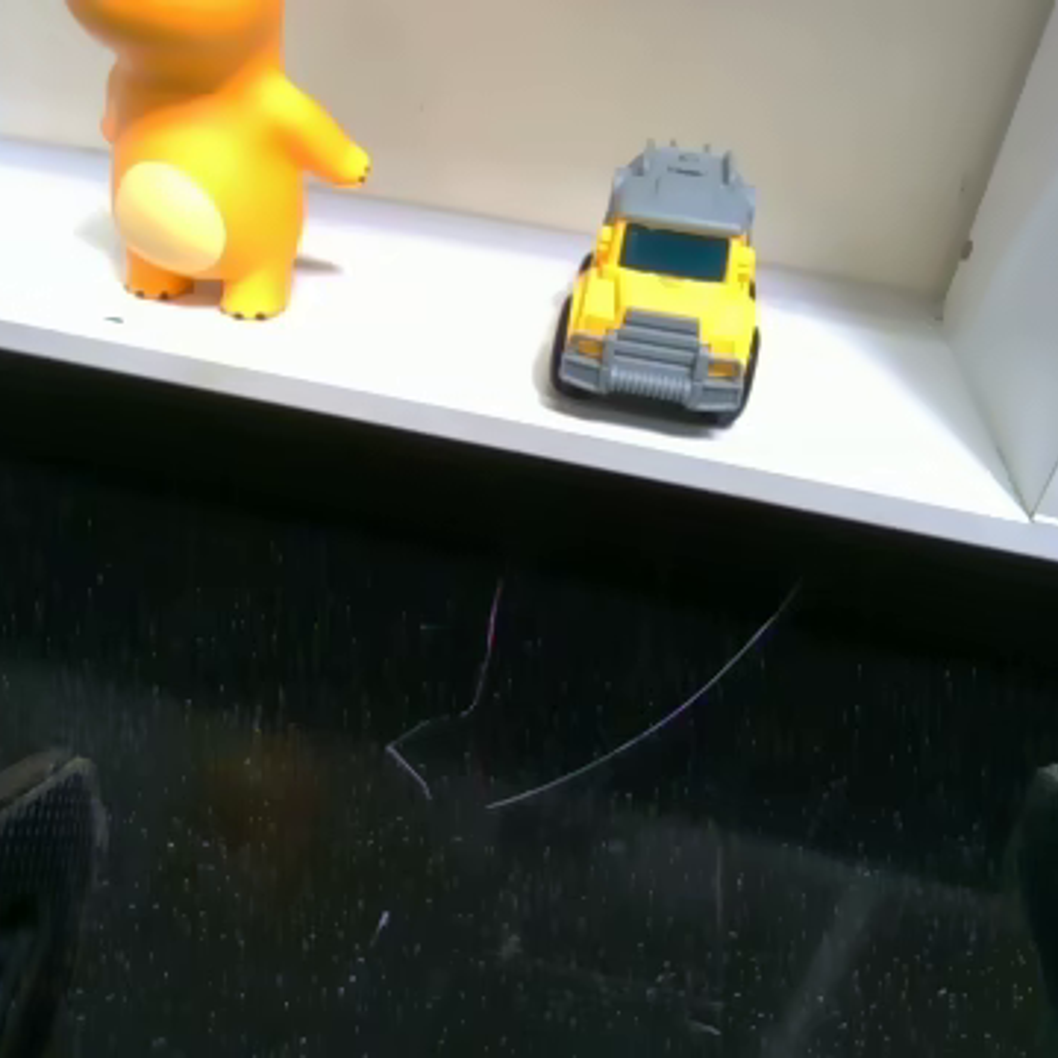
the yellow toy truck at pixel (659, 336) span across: 5 cm
